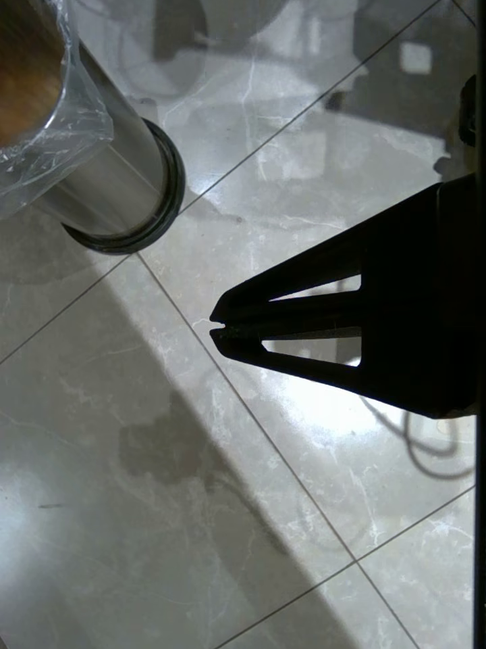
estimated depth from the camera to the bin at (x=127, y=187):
64.0 cm
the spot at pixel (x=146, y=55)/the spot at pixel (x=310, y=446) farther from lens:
The spot at pixel (x=146, y=55)
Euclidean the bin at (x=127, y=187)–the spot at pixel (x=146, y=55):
30.5 cm
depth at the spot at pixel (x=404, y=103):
69.6 cm
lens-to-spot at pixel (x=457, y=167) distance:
65.4 cm
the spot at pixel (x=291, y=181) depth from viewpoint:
72.1 cm
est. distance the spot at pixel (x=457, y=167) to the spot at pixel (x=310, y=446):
46.5 cm
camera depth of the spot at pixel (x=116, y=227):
70.6 cm
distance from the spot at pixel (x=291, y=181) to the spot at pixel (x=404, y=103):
20.4 cm
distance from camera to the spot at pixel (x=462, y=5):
69.7 cm
